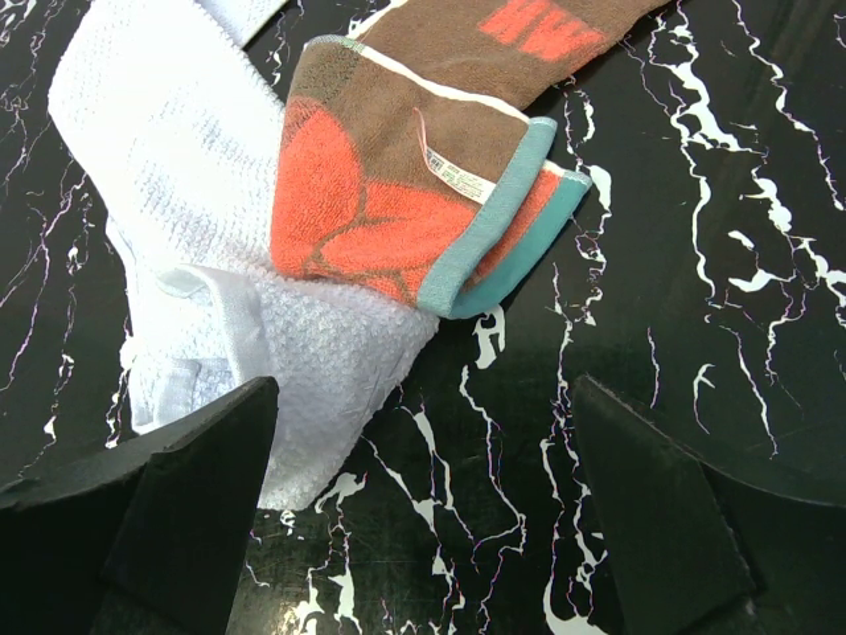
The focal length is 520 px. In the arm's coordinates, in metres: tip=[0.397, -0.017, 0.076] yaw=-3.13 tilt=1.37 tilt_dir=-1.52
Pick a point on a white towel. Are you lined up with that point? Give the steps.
White towel: pixel (163, 109)
Where the gripper would land, going straight down: (455, 447)
Offset right in the image ≈ -0.165 m
Offset up in the image ≈ 0.202 m
Image right, in the arm's axes = (cos(yaw), sin(yaw)) = (cos(-3.13), sin(-3.13)) = (-1.000, -0.012)
Image up, in the arm's axes = (-sin(yaw), cos(yaw)) = (0.012, -1.000)
Move = offset right × image right + offset up × image up = -0.165 × (-1.000, -0.012) + 0.202 × (0.012, -1.000) = (0.167, -0.200) m
Target = tip + move = (0.397, -0.017) + (0.167, -0.200) = (0.564, -0.217) m
Distance to move = √(0.167² + (-0.200)²) = 0.261 m
Lined up (within 0.02 m)? 0.261 ≥ 0.02, so no
